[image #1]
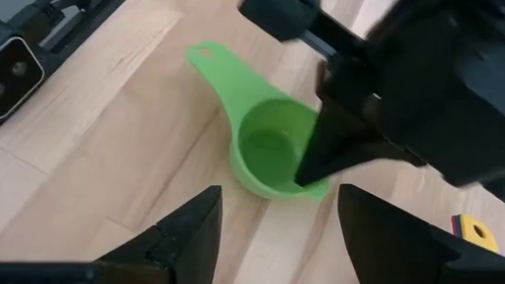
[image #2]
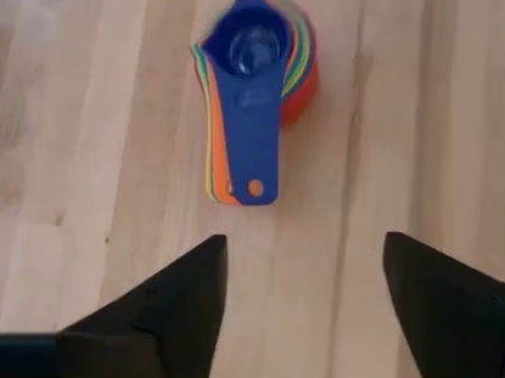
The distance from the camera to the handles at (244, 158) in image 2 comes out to 243 mm.
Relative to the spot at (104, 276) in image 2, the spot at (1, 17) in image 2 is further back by 69 mm.
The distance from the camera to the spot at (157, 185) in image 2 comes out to 330 mm.
